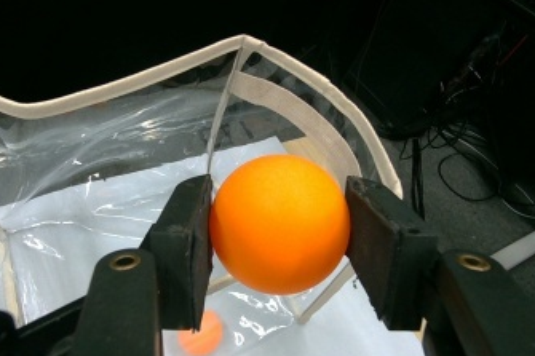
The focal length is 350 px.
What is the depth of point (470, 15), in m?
1.212
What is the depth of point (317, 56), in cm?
132.8
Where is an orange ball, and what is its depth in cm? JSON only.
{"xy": [200, 342], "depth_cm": 30.8}
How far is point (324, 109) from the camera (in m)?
0.285
